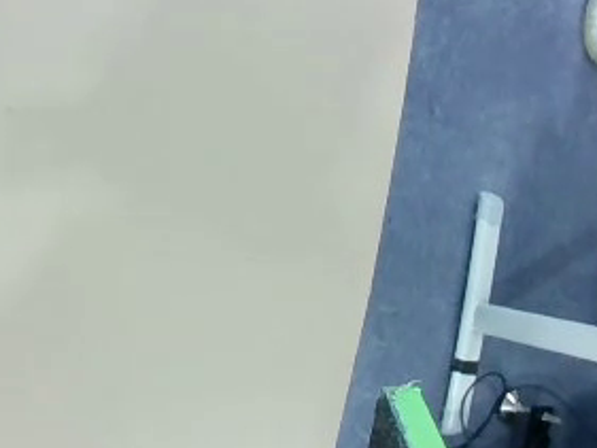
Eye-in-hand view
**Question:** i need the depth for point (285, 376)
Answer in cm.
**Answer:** 36.3 cm.

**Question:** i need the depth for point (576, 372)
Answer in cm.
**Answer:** 169.0 cm.

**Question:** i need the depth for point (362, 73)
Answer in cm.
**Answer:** 37.6 cm.

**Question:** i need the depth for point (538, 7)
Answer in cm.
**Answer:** 153.9 cm.

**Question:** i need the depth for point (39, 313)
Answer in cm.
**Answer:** 30.4 cm.

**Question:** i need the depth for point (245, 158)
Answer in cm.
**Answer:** 34.6 cm.

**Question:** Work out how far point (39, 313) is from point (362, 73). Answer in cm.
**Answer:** 19.2 cm.

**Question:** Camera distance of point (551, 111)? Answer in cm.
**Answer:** 156.9 cm.

